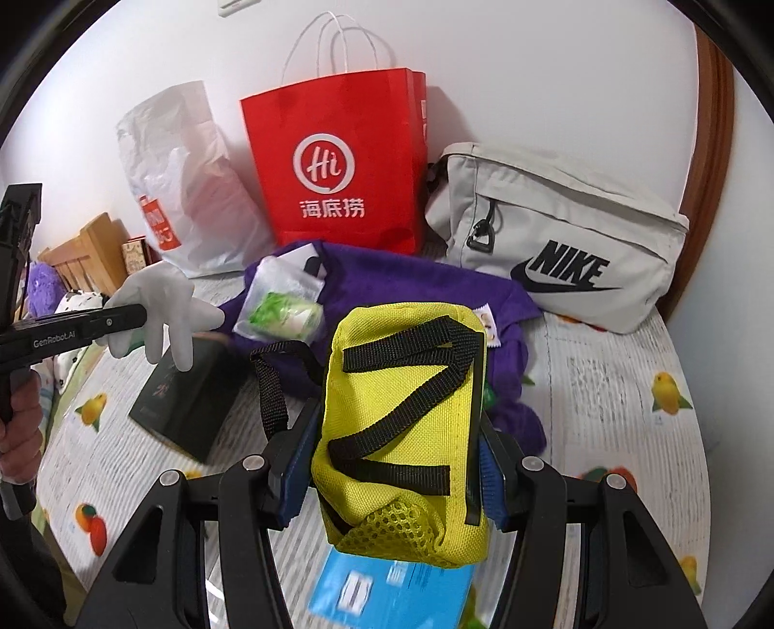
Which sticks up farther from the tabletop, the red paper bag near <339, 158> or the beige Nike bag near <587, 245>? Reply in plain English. The red paper bag is taller.
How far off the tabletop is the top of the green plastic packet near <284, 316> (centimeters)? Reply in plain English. Its top is 4.2 cm up.
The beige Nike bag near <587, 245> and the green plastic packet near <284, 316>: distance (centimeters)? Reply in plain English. I'd say 35.1 cm.
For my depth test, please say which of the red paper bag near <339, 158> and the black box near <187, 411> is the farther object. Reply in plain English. The red paper bag is further.
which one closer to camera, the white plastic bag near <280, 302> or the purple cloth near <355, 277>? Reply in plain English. It looks like the white plastic bag is nearer.
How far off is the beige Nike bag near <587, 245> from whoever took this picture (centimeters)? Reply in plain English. Approximately 27.4 cm.
